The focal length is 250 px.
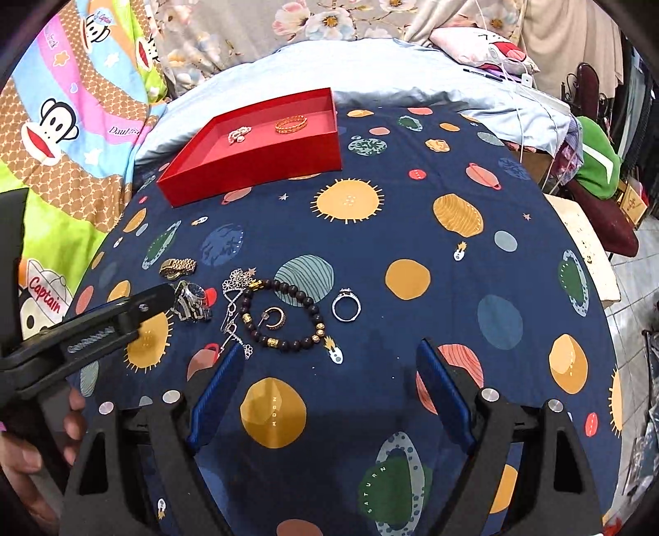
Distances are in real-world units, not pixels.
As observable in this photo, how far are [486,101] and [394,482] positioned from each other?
0.637m

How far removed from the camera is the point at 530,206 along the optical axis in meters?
0.212

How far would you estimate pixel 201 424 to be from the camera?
0.213ft

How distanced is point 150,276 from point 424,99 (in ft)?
1.802

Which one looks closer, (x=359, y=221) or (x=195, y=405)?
(x=195, y=405)

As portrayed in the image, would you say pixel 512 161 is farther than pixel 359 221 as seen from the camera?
Yes

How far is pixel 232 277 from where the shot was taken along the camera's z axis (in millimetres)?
213

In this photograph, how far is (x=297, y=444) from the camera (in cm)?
13.1

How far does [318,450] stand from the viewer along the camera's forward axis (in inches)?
5.03

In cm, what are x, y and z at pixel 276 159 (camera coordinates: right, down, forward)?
(-6.1, -13.1, 26.0)

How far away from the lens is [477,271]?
0.179m

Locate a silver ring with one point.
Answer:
[346, 307]

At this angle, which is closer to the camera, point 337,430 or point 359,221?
point 337,430

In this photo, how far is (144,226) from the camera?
296mm

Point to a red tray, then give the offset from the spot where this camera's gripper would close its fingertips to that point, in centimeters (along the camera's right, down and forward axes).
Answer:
(255,165), offset (-8.7, -16.4, 13.3)

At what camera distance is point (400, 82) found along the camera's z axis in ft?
1.325

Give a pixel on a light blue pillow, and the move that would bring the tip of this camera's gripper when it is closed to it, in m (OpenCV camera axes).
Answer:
[371,74], offset (0.096, -0.522, 0.335)

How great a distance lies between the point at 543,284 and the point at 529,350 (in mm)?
65

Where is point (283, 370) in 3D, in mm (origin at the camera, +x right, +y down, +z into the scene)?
(-31, 62, 161)

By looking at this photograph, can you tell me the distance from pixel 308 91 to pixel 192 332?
0.435m

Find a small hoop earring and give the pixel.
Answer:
(275,318)
